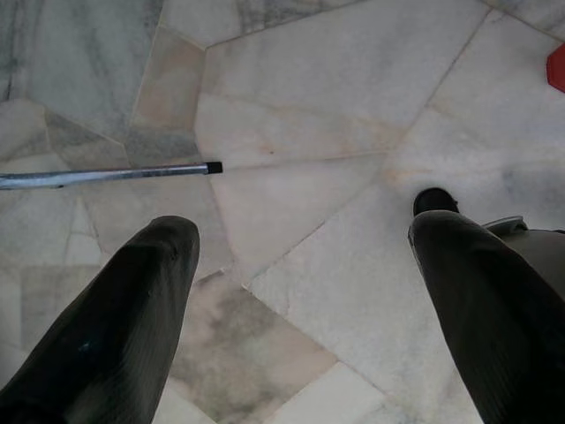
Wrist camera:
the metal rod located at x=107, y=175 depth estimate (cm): 55.7
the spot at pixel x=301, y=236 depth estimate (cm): 67.7
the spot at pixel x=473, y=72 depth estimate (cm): 57.0
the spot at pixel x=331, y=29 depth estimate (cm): 61.7
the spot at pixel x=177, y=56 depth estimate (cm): 69.9
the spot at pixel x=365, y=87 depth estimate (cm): 61.4
